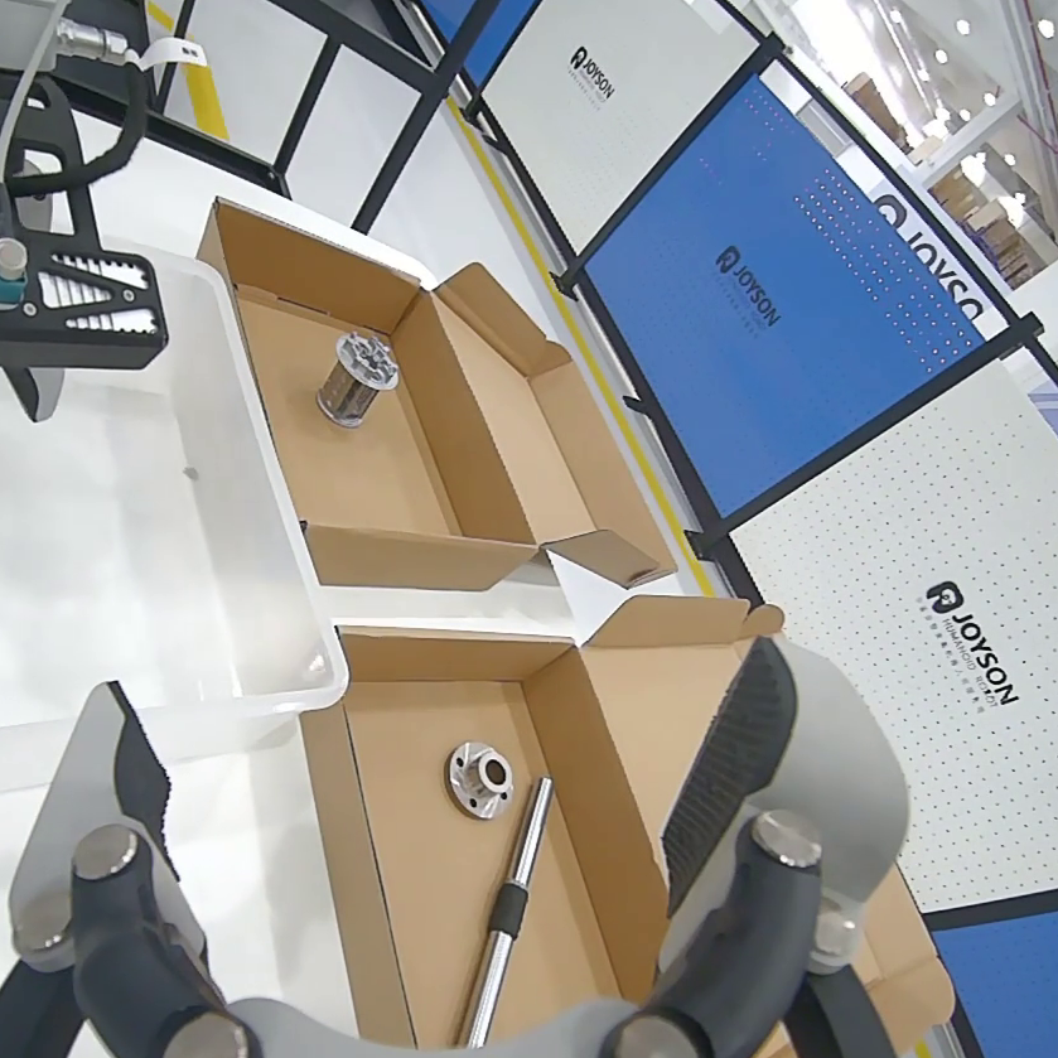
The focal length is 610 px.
Can you tell how far the long metal rod @ (512, 895) is from the camera (mm)?
377 millimeters

will need to grip the round flange @ (479, 774), how wide is it
Give it in mm.
53 millimeters

Depth estimate for the round flange @ (479, 774), please. Give it in mm.
412 millimeters

